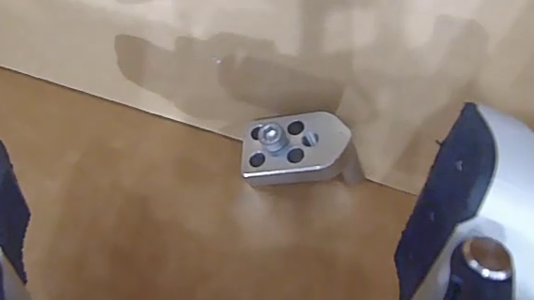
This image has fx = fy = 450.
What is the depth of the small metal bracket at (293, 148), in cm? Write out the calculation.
Physical size: about 4.3 cm
Endpoints: (242, 149), (354, 147)
Size in pixels = sqrt((354 - 242)^2 + (149 - 147)^2) = 112 px
Distance = focal length * physical size / size in pixels = 450 * 4.3 / 112 = 17.3 cm
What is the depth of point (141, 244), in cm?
15.4
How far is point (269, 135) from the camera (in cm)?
17.1
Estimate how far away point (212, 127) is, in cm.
19.2
